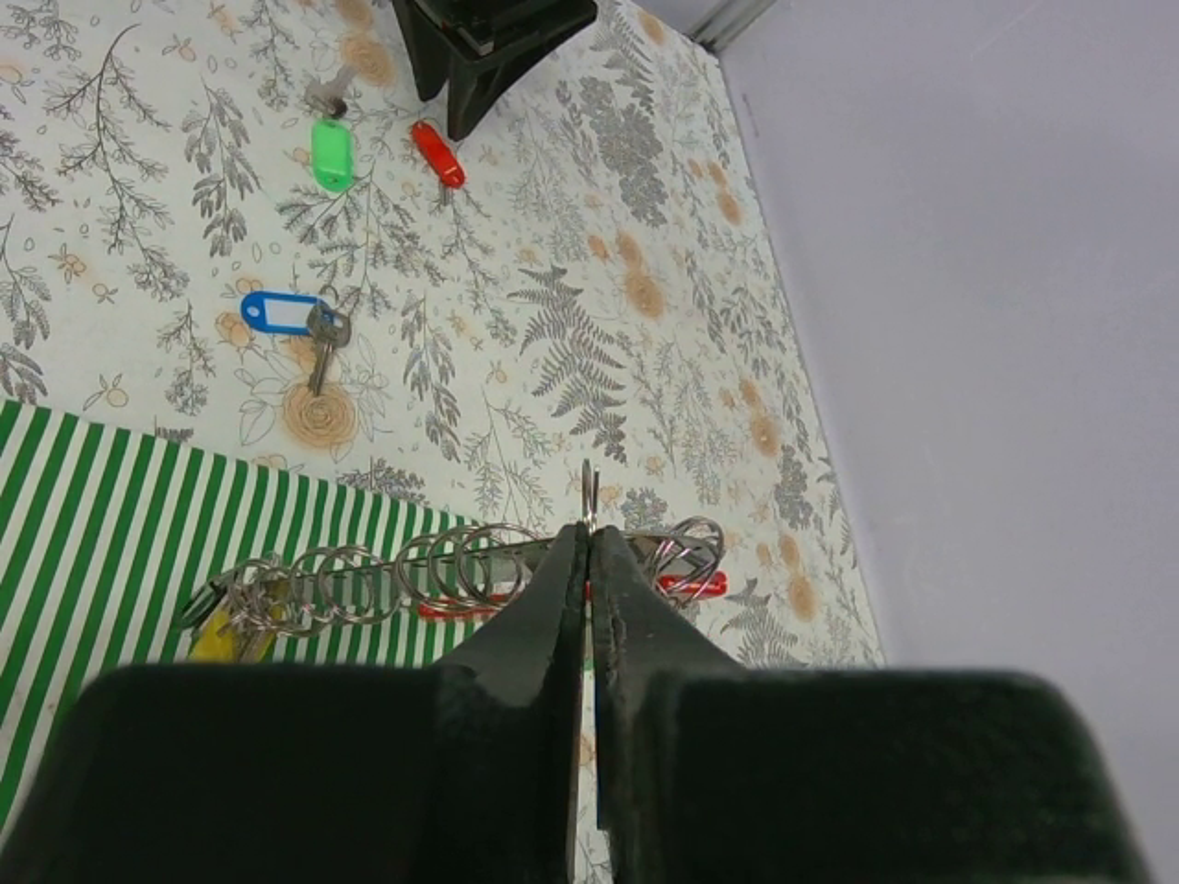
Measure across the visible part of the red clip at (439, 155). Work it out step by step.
Physical span ≈ 4.8 cm
Opposite edges: (415, 123), (460, 184)
Apparent span = √((460 - 415)² + (184 - 123)²) = 76 px
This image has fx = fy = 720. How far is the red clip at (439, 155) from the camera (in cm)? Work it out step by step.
Depth = focal length · physical span / apparent span = 720 · 4.8 / 76 = 45.5 cm
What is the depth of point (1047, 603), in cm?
60.9
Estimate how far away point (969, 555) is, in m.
0.657
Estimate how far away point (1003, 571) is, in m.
0.636
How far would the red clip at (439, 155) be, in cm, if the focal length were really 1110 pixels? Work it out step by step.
Depth = focal length · physical span / apparent span = 1110 · 4.8 / 76 = 70.1 cm
